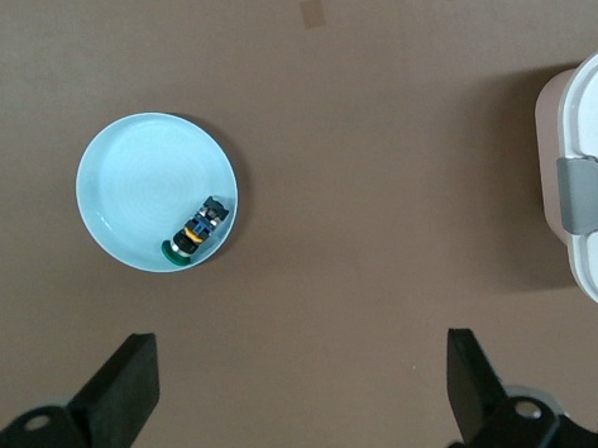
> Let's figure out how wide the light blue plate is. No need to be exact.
about 7 in
